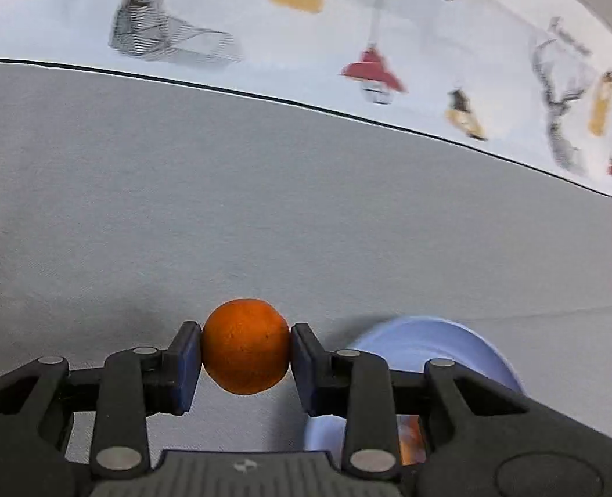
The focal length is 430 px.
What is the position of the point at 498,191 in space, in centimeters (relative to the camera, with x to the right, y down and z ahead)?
(22.3, -6.2, 46.1)

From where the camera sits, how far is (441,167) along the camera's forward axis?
43.2 centimetres

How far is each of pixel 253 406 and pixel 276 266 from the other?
0.316 ft

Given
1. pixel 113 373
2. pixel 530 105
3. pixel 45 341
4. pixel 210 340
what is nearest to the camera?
pixel 113 373

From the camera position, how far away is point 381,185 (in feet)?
1.23

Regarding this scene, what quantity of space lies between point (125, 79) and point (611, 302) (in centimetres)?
61.9

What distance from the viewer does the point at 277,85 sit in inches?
15.16

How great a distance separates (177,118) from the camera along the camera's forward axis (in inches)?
12.51

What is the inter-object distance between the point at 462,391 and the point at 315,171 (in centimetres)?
27.9

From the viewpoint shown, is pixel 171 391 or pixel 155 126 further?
pixel 155 126

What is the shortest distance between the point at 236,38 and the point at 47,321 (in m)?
0.31

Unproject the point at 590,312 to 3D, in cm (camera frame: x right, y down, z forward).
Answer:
(34.6, 7.9, 43.6)

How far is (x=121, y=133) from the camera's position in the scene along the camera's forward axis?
0.942ft

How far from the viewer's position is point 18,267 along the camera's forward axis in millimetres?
208

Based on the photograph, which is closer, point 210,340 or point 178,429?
point 210,340

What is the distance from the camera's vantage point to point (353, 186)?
36.1cm

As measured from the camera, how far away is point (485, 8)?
471 mm

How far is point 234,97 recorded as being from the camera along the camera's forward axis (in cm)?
35.6

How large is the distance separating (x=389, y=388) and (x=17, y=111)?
1.017 ft

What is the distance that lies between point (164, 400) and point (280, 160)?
0.27 metres

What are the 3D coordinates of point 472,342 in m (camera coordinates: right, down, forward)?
(0.124, 0.069, 0.299)

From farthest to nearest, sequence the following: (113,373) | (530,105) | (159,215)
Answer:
1. (530,105)
2. (159,215)
3. (113,373)

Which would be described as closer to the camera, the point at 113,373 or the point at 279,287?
the point at 113,373
